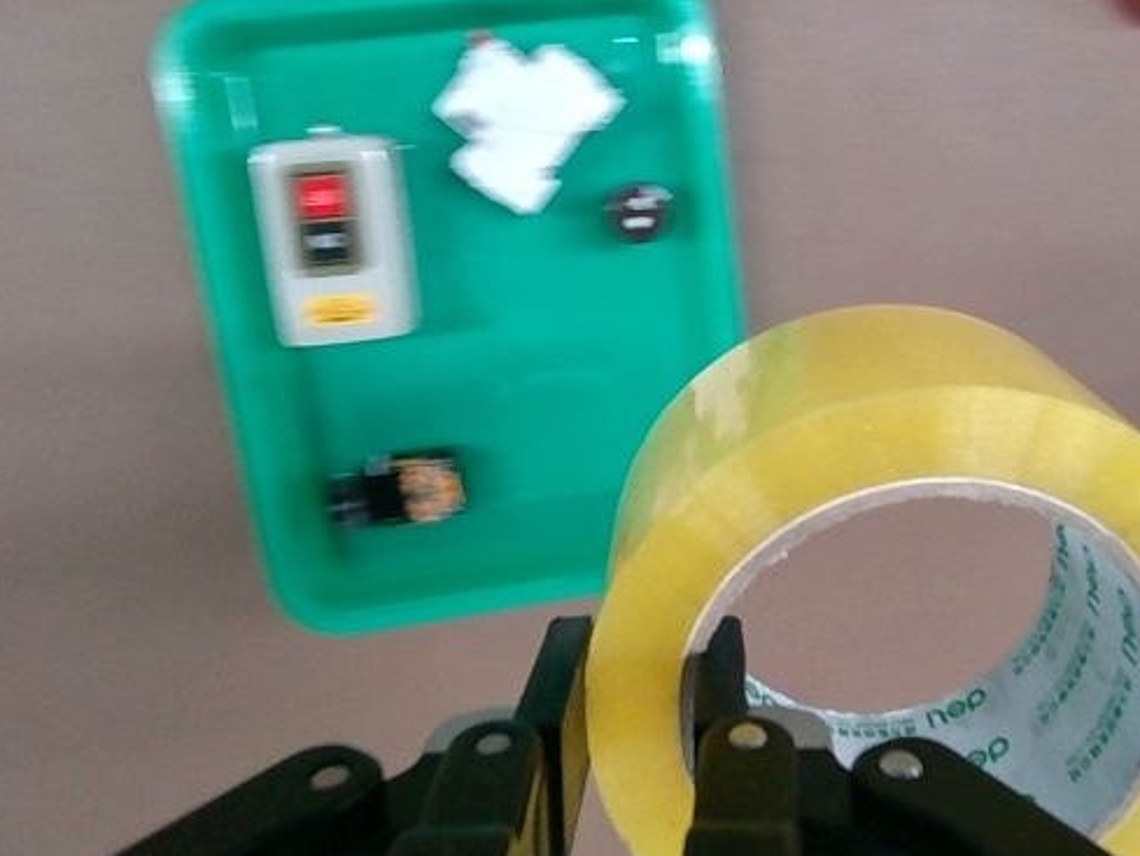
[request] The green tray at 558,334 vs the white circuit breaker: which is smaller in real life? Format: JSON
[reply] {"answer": "white circuit breaker"}
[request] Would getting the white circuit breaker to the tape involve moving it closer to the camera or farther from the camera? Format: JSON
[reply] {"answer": "closer"}
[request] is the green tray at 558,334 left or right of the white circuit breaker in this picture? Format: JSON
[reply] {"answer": "right"}
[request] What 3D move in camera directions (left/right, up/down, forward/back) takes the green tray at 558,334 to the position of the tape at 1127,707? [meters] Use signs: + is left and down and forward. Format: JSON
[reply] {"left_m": -0.152, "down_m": 0.061, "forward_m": -0.345}
